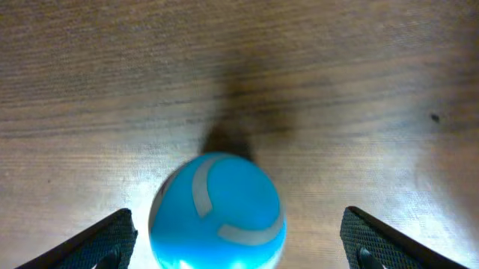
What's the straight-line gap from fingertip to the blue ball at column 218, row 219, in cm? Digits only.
1.3
